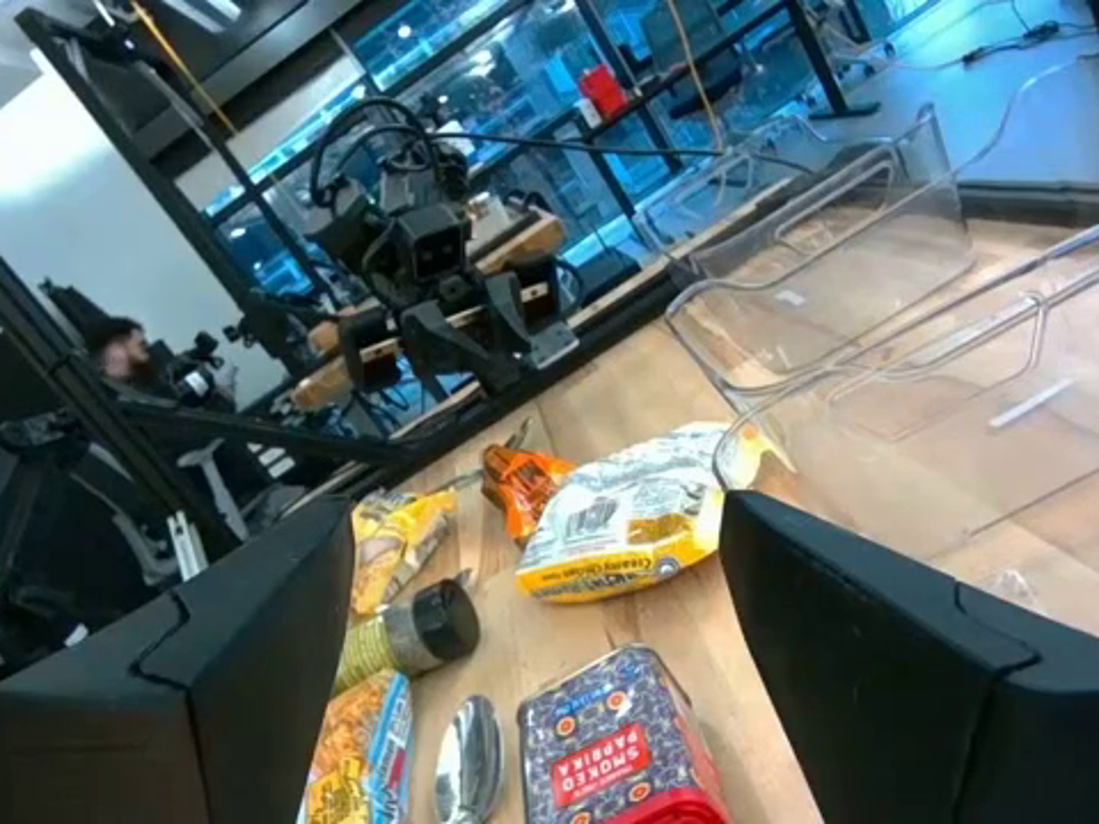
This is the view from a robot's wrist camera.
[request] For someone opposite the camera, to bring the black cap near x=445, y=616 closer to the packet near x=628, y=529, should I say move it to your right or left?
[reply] left
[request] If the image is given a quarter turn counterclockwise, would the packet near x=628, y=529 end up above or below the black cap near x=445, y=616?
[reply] above
